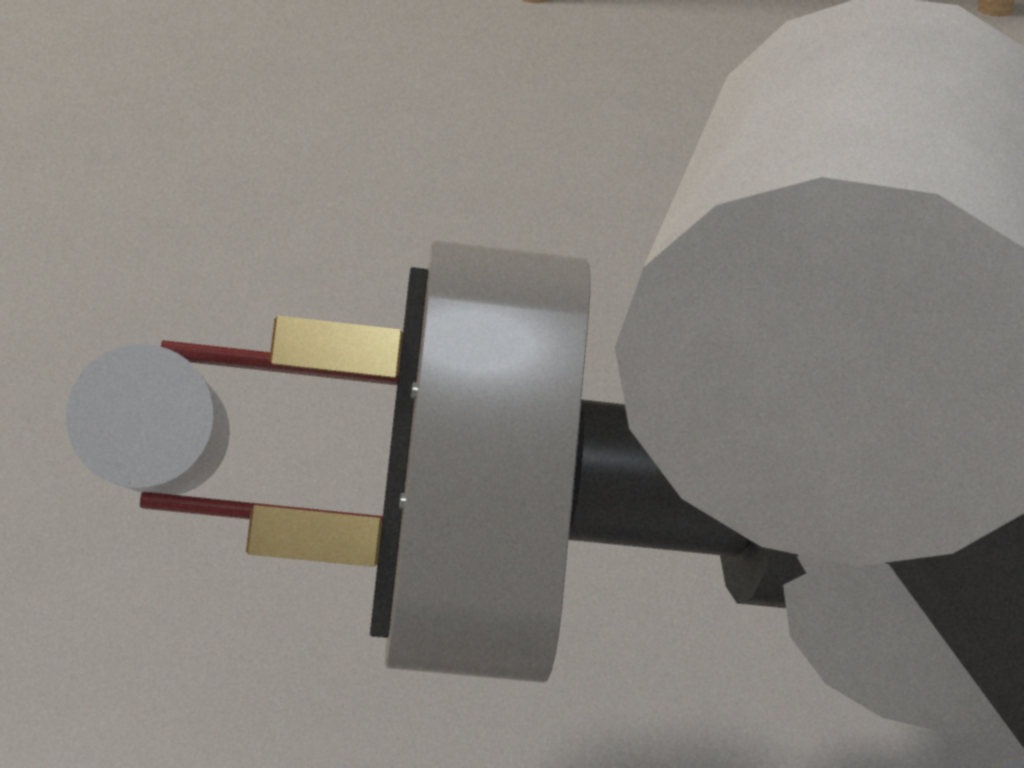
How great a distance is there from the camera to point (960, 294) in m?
0.277

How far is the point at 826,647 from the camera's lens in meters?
0.443

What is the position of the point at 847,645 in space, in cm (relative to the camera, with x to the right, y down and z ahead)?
(10.6, 8.2, 44.0)

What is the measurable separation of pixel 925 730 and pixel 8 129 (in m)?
0.722

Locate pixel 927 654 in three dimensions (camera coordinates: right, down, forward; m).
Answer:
(0.129, 0.084, 0.433)

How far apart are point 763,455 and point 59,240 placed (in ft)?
2.028

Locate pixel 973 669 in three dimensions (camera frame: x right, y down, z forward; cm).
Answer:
(12.1, 7.5, 36.6)

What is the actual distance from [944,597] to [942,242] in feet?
0.366

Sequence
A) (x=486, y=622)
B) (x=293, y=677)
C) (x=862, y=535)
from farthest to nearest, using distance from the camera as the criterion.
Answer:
(x=293, y=677)
(x=486, y=622)
(x=862, y=535)

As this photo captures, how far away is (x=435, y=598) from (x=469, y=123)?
605 mm

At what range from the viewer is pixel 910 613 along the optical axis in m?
0.426

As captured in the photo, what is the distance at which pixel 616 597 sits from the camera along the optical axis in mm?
587

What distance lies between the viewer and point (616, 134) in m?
0.956

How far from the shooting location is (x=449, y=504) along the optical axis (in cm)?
41.8

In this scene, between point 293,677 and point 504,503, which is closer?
point 504,503

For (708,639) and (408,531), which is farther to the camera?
(708,639)

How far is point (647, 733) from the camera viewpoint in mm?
528

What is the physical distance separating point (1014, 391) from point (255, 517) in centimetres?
23.6

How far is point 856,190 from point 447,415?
17.9cm

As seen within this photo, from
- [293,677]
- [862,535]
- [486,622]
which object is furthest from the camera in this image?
[293,677]

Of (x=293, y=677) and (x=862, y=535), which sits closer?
(x=862, y=535)

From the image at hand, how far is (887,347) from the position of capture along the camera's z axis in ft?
0.947

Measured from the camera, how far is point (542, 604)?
41.7 centimetres
